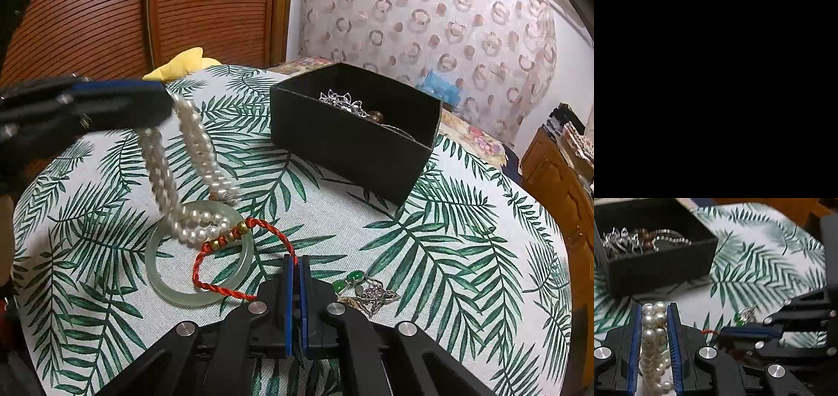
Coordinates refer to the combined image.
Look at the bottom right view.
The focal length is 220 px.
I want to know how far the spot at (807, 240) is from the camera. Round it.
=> approximately 42 cm
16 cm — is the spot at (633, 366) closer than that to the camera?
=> yes
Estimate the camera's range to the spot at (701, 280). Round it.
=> approximately 28 cm
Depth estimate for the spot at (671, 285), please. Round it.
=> approximately 26 cm
